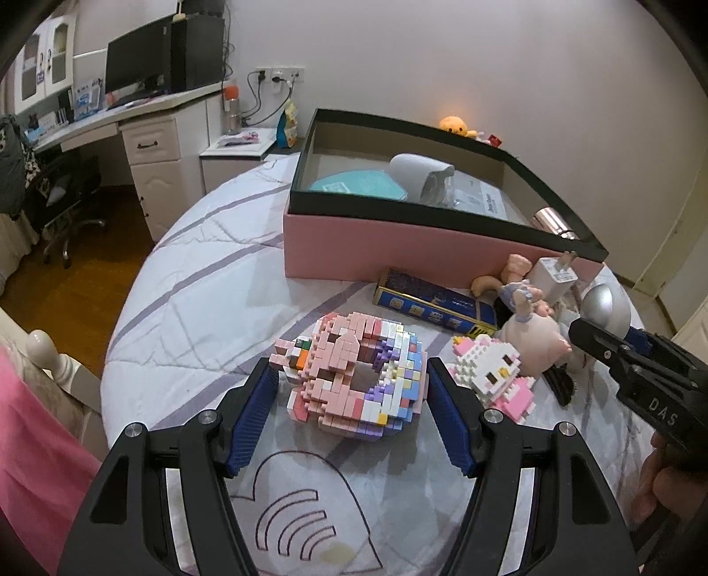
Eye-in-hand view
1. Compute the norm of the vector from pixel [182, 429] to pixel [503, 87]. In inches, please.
63.7
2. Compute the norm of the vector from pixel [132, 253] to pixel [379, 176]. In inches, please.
57.7
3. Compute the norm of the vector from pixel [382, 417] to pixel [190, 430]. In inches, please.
2.5
